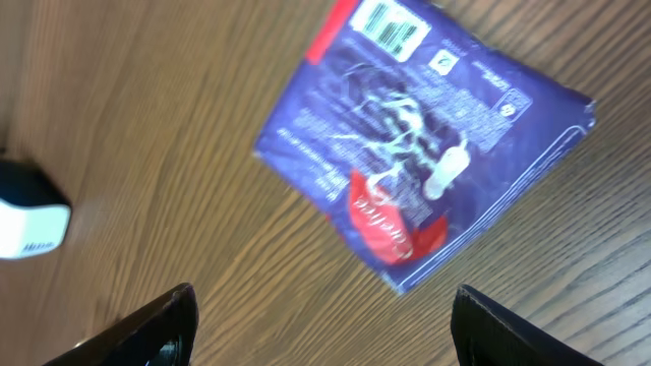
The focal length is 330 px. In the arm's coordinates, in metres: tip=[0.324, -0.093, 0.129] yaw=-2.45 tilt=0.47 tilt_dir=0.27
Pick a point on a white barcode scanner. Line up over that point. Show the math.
White barcode scanner: pixel (35, 206)
Spot straight below the gripper: (412, 188)
Offset right in the picture ~ -0.425 m
Offset up in the picture ~ -0.065 m
Picture right, in the arm's axes = (cos(yaw), sin(yaw)) = (cos(-2.45), sin(-2.45)) = (-0.770, -0.638)
Picture up, in the arm's axes = (-sin(yaw), cos(yaw)) = (0.638, -0.770)
Move = offset right * picture right + offset up * picture up = -0.425 * (-0.770, -0.638) + (-0.065) * (0.638, -0.770) = (0.286, 0.321) m
Target = tip + move = (0.324, -0.093) + (0.286, 0.321) = (0.610, 0.228) m
Distance to move = sqrt(0.286**2 + 0.321**2) = 0.430 m
Lined up to begin with (within 0.02 m)? 0.430 >= 0.02, so no
